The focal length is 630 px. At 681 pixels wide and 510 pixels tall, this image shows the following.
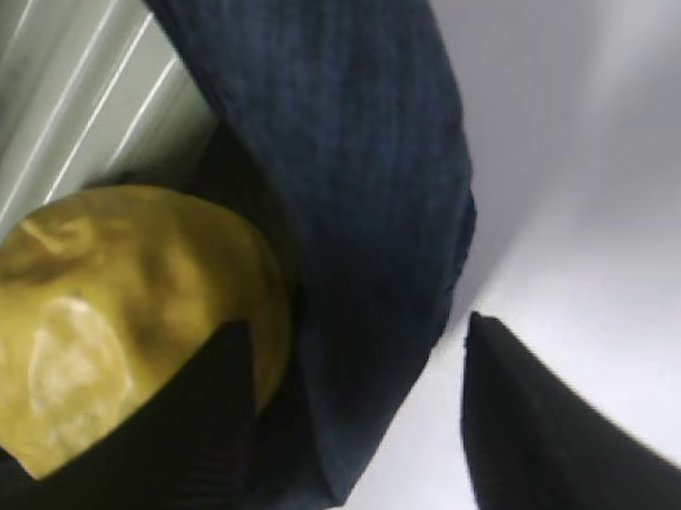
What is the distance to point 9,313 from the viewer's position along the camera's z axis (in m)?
0.13

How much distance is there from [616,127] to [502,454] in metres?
0.11

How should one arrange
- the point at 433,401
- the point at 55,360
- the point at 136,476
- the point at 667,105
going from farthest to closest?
1. the point at 433,401
2. the point at 667,105
3. the point at 55,360
4. the point at 136,476

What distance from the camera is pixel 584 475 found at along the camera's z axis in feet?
0.23

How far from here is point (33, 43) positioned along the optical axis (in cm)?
15.6

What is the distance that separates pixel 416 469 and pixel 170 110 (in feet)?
0.45

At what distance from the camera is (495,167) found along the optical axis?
7.26 inches

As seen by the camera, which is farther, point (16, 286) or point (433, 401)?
point (433, 401)

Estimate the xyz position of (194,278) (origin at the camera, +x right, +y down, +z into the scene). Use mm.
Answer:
(-30, 5, 135)

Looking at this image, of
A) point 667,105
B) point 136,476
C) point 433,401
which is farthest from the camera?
point 433,401

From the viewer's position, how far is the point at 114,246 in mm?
131

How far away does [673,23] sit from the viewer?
15.9 centimetres

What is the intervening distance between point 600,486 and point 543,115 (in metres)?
0.13

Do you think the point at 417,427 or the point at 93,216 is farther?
the point at 417,427

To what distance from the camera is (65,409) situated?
0.13 meters

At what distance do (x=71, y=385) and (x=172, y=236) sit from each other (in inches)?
1.37

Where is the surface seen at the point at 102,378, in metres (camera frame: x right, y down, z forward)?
(-0.046, 0.024, 0.126)

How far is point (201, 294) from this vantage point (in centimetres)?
13.5

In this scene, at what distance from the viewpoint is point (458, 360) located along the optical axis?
19.9cm

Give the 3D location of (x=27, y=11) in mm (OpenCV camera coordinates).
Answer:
(-75, -59, 155)

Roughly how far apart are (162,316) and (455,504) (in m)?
0.13

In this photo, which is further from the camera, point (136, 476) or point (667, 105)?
point (667, 105)

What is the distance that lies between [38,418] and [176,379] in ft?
0.17
